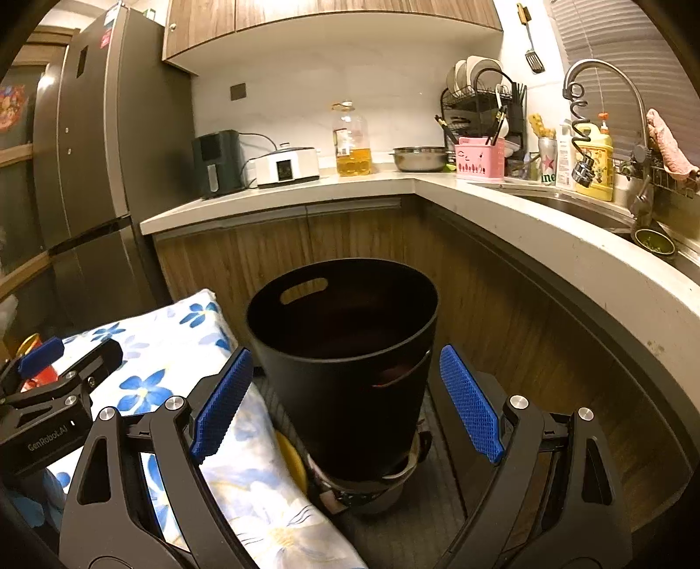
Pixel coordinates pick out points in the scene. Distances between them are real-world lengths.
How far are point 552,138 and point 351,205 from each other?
0.767 m

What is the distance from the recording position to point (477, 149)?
630 mm

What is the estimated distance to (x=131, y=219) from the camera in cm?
71.4

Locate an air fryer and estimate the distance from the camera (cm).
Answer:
(217, 162), 99.1 cm

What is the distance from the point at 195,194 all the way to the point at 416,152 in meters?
1.095

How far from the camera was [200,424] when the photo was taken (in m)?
0.062

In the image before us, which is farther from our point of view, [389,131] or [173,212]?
[389,131]

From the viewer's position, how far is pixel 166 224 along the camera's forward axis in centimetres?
77.1

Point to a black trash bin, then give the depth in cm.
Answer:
(346, 350), 43.7 cm

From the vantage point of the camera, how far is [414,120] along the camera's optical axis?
1.156 meters

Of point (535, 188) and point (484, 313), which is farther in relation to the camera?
point (535, 188)

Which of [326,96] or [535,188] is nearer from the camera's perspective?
[535,188]

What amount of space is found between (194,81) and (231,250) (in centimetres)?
110.1

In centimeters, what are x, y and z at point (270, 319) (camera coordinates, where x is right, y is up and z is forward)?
(-10.2, -5.6, 34.7)

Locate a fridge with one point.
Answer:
[88, 153]

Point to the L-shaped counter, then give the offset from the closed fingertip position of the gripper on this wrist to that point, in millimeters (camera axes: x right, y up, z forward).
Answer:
(547, 245), offset (213, 71, 94)

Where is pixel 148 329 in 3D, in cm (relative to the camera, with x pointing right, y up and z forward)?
(-38.7, -10.1, 41.1)

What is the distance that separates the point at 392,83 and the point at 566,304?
4.339 feet

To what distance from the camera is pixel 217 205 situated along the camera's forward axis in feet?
2.514

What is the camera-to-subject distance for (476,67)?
0.708m

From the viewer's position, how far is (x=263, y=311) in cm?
33.4
